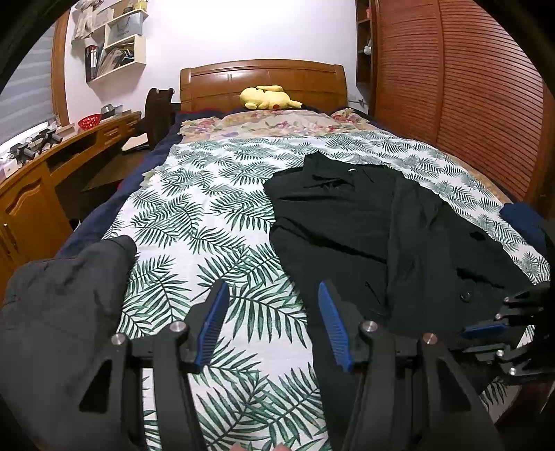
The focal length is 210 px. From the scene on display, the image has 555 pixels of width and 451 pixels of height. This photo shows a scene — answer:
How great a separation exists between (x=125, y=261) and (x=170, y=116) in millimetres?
1416

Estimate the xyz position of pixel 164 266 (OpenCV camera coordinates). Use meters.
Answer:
(-0.178, 0.059, 0.306)

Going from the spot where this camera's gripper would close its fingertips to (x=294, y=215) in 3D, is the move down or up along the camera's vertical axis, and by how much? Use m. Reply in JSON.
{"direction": "up", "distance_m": 0.060}

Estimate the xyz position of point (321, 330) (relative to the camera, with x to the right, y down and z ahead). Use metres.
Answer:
(0.051, 0.111, 0.214)

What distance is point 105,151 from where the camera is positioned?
1.052 metres

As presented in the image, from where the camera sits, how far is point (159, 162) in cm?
74.7

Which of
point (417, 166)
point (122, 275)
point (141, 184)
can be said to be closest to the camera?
point (122, 275)

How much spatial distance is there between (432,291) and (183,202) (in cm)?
51.3

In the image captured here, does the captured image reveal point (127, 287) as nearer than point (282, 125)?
Yes

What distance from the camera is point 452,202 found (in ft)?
1.546

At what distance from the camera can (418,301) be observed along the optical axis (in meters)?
0.225

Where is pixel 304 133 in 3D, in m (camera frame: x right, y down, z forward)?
(0.161, -0.541, 1.092)

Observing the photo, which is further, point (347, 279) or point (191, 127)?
point (191, 127)

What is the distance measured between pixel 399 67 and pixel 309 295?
166.6 cm

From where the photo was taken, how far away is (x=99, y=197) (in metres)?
0.879

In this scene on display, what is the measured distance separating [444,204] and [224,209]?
0.548 meters

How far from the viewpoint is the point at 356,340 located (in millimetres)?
72

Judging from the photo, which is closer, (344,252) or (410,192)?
(344,252)

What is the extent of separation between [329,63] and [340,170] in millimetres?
1739

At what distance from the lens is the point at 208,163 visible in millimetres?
662

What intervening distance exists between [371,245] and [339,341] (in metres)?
0.266

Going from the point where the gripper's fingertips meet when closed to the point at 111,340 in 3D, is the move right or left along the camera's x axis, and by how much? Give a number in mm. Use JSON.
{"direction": "left", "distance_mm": 66}

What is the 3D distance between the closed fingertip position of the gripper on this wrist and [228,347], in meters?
0.133

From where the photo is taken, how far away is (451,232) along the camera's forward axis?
340mm

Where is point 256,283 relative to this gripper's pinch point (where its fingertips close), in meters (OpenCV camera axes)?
(-0.025, 0.037, 0.153)

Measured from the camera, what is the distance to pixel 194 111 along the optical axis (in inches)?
58.47

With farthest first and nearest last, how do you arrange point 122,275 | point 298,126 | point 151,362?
point 298,126 > point 122,275 > point 151,362
